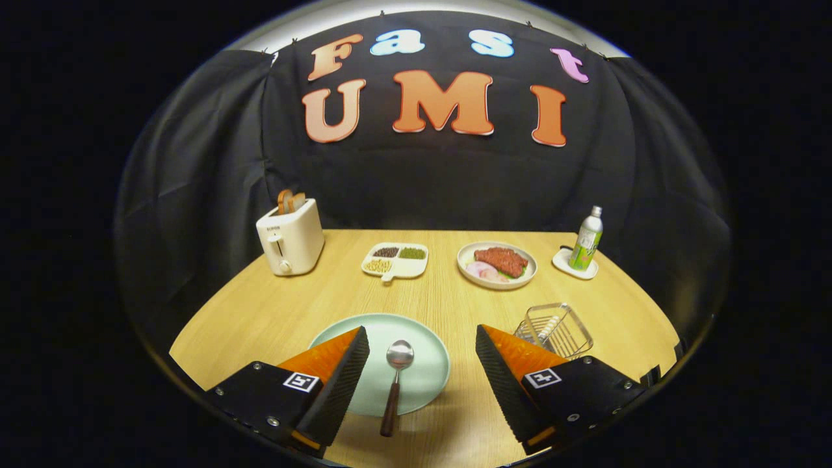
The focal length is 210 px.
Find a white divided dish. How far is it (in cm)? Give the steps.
Pixel: (394, 260)
Edge pixels: (363, 261), (427, 264)
Size in pixels = √((427 - 363)² + (264 - 261)²) = 64 px
Actual size ≈ 16.3 cm
Distance = focal length · actual size / size in pixels = 210 · 16.3 / 64 = 53.5 cm
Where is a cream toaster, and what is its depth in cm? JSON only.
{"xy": [290, 237], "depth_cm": 42.6}
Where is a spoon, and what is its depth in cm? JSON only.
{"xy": [394, 383], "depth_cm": 21.8}
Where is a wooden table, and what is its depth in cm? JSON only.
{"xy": [260, 312], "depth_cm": 33.4}
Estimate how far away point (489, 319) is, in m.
0.35
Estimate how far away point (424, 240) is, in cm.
67.8
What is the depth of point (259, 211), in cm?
81.5
